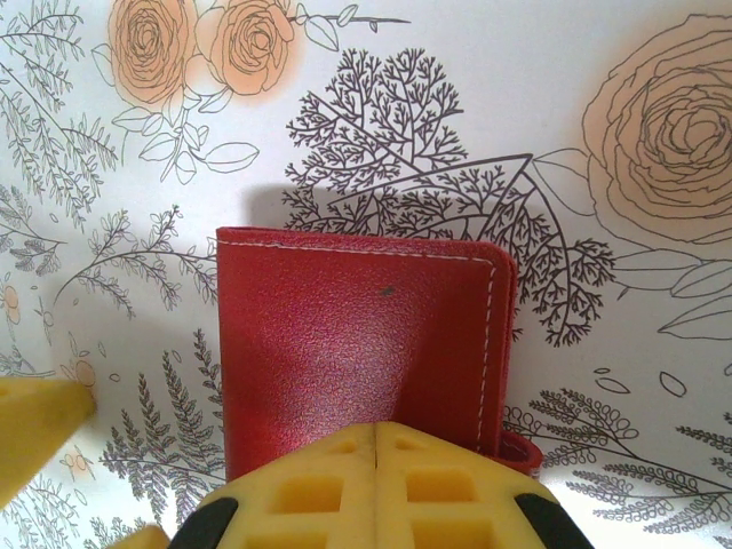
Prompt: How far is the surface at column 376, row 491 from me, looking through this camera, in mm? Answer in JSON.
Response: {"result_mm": 64}

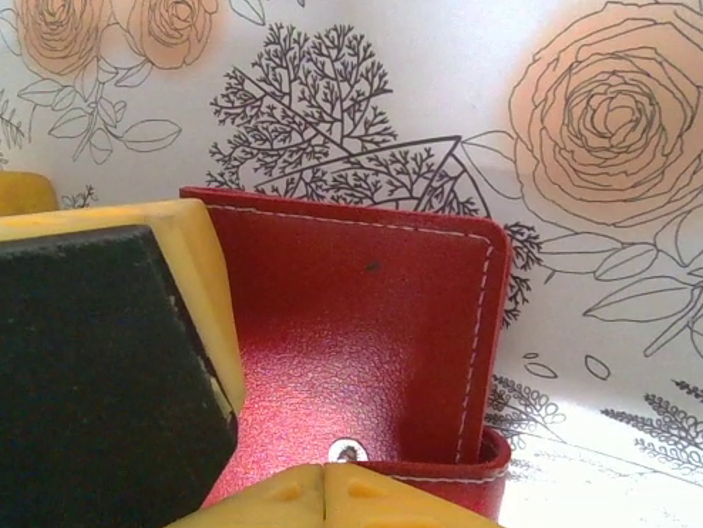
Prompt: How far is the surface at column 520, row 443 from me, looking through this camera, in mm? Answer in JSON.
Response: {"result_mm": 118}

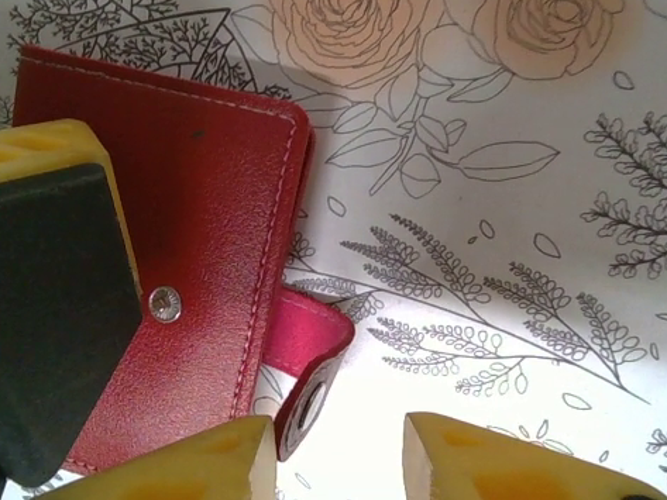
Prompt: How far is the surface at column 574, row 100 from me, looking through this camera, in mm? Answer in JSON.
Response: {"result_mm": 112}

